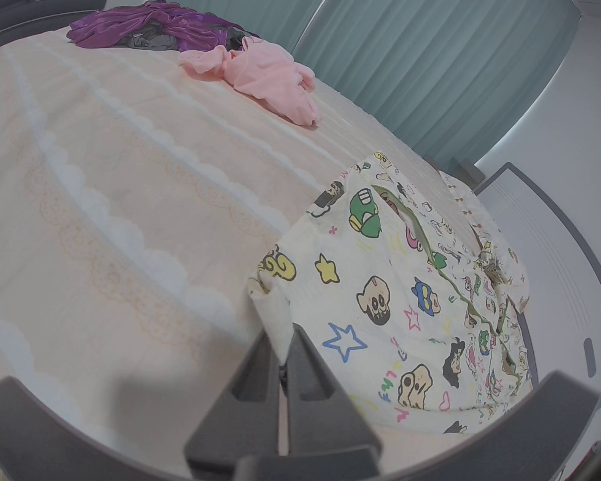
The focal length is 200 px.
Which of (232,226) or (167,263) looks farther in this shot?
(232,226)

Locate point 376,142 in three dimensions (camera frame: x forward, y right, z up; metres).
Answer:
(0.521, 0.229, 0.282)

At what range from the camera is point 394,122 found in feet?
4.084

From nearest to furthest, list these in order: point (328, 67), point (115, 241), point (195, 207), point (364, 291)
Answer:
point (115, 241), point (195, 207), point (364, 291), point (328, 67)

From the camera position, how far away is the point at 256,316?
0.094 meters

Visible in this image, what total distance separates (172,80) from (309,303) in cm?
30.8

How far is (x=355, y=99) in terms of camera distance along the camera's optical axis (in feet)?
3.908

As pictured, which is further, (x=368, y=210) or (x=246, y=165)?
(x=368, y=210)

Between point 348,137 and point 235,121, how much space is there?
0.877ft

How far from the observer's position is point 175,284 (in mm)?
80

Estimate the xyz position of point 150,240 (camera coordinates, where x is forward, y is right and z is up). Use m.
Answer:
(0.083, -0.075, -0.001)

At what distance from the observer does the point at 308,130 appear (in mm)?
279

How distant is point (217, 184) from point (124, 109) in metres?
0.127

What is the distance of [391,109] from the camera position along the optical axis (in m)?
1.185

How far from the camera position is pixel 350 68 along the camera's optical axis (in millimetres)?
1049

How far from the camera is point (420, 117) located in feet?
3.833

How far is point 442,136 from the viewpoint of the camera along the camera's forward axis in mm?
1226

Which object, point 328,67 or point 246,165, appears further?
point 328,67

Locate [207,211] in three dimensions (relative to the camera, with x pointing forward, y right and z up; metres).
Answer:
(0.112, -0.057, 0.017)

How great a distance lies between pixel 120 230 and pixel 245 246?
0.229 ft

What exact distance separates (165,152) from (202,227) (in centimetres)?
7.3

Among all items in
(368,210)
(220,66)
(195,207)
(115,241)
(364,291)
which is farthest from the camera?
(220,66)

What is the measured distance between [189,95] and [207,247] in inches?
8.29
